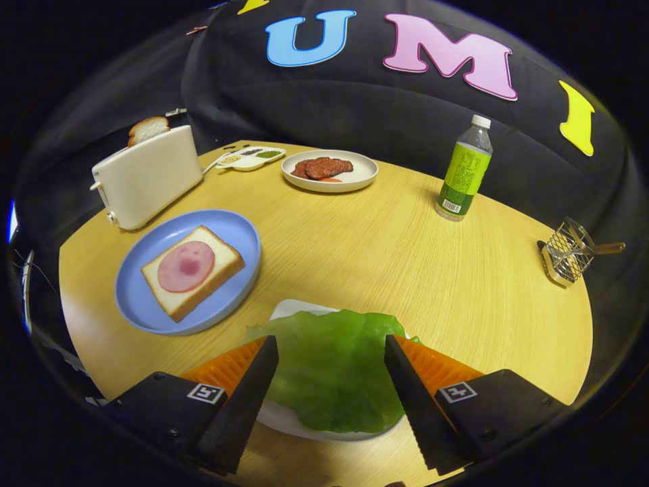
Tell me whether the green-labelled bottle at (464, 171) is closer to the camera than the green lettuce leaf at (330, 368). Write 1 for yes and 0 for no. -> 0
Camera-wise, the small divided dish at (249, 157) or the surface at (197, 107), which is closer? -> Of the small divided dish at (249, 157) and the surface at (197, 107), the one in front from the camera's view is the small divided dish at (249, 157).
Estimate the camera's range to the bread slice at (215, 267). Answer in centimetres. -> In camera coordinates, the bread slice at (215, 267) has a depth of 22.0cm.
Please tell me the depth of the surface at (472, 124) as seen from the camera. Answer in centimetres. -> From the lens, the surface at (472, 124) is about 23.1cm away.
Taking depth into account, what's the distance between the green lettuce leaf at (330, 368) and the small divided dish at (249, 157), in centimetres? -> The real-world distance between the green lettuce leaf at (330, 368) and the small divided dish at (249, 157) is approximately 55.7cm.
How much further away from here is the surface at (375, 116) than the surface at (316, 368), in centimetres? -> From the viewpoint, the surface at (375, 116) is farther than the surface at (316, 368) by approximately 36.4cm.
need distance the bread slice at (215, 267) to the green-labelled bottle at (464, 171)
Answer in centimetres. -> The real-world distance between the bread slice at (215, 267) and the green-labelled bottle at (464, 171) is approximately 37.4cm.
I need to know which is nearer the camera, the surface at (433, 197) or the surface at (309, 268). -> For the surface at (433, 197) versus the surface at (309, 268), closer to the camera is the surface at (309, 268).
